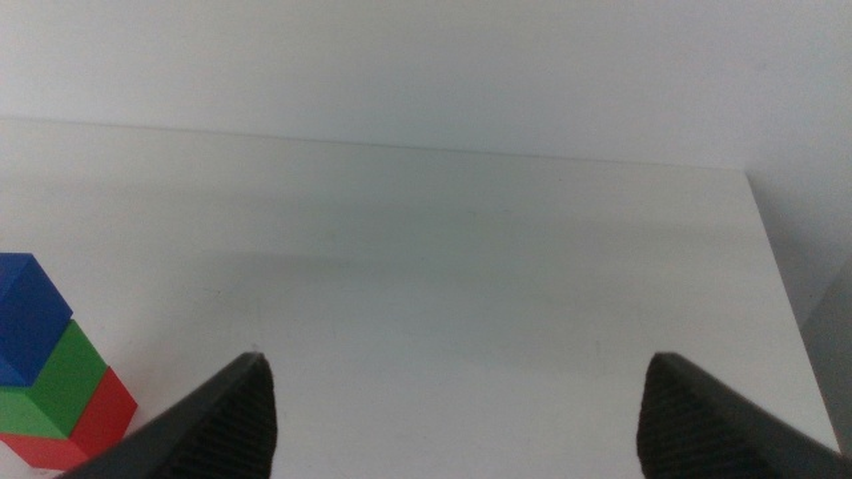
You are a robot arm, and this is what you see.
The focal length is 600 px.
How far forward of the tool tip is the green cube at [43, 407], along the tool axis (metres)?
The green cube at [43, 407] lies ahead of the gripper tips, along the gripper axis, by 0.177 metres.
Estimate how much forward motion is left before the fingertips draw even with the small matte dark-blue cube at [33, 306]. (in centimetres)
Counting only the direction the gripper points, the small matte dark-blue cube at [33, 306] is ahead of the jaw tips by 18.8 centimetres.
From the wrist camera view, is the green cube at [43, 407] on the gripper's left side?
yes
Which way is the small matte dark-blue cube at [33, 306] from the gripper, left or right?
Horizontally, the small matte dark-blue cube at [33, 306] is offset from the gripper to the left.
